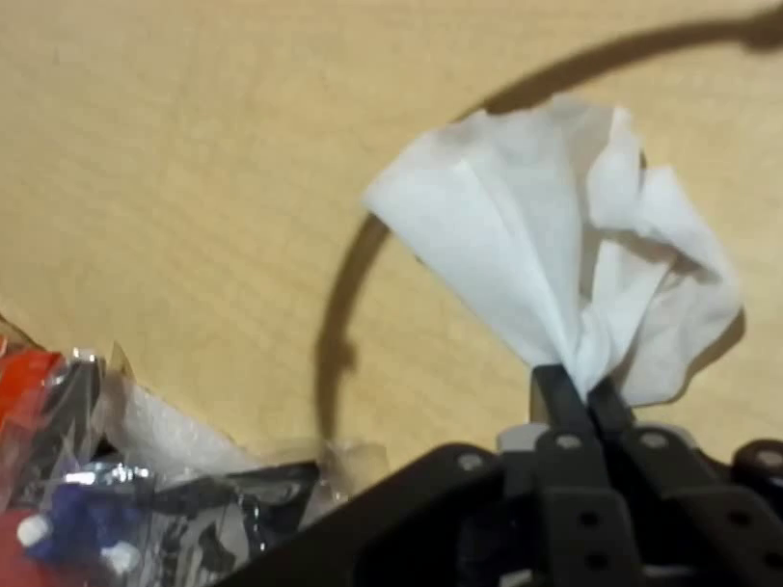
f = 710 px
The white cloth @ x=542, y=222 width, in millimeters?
51 mm
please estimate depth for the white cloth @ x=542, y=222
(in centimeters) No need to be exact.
15 cm
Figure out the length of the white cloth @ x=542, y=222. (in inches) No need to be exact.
3 in
